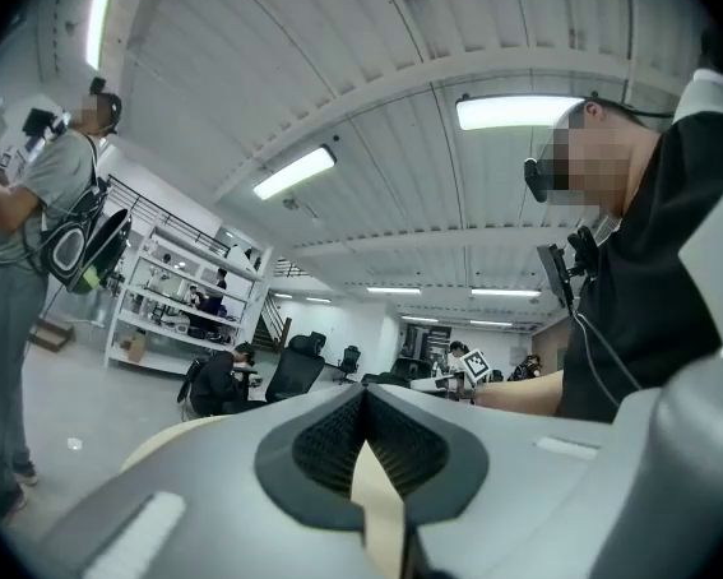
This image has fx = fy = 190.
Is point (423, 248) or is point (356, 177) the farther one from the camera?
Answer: point (423, 248)
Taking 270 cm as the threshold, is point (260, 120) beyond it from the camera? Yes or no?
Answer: no
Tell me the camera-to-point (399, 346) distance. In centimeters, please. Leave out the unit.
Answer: 688
